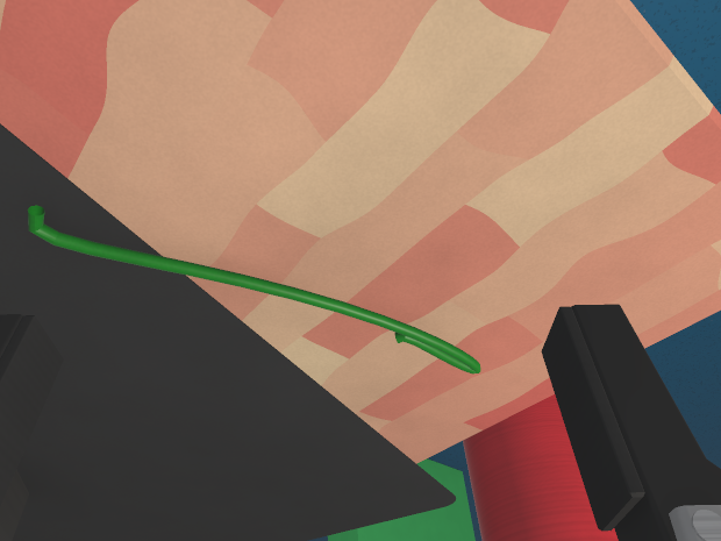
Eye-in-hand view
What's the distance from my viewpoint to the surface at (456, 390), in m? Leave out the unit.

0.205

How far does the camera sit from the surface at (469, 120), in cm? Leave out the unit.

12.0

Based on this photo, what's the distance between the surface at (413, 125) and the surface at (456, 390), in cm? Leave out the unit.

11.7

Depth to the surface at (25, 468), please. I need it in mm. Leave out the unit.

234

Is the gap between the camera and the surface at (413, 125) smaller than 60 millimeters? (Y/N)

N

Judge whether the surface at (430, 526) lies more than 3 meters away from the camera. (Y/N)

N

